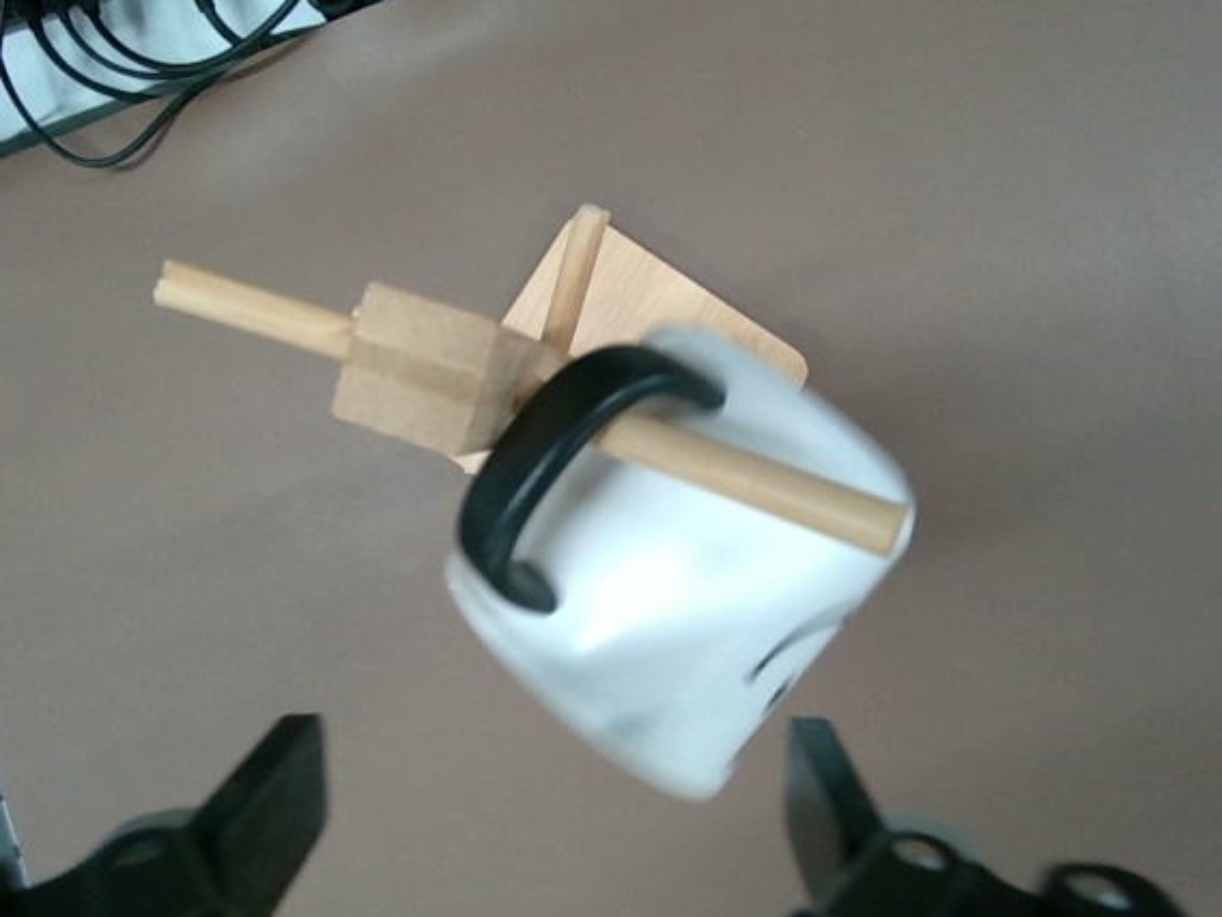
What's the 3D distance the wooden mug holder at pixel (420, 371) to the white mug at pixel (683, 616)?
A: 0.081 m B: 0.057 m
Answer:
A
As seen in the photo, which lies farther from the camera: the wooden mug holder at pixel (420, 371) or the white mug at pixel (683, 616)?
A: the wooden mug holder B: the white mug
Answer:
B
